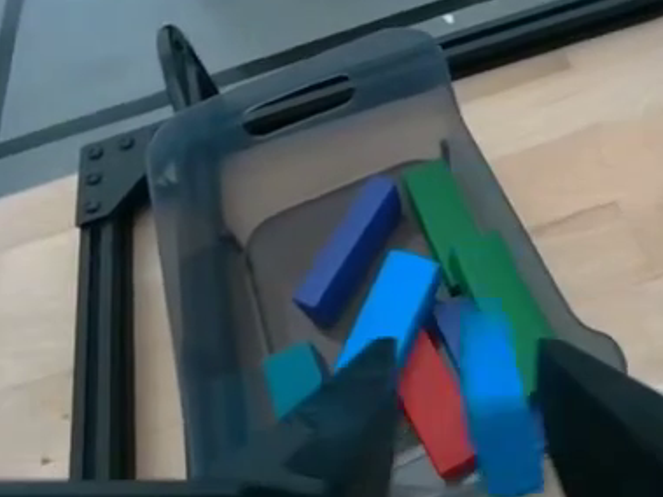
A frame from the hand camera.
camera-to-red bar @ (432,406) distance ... 224 mm
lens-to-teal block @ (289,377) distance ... 260 mm
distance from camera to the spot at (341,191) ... 327 mm
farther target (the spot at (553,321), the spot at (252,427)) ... The spot at (252,427)
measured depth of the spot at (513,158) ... 305 mm
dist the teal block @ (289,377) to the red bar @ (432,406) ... 70 mm
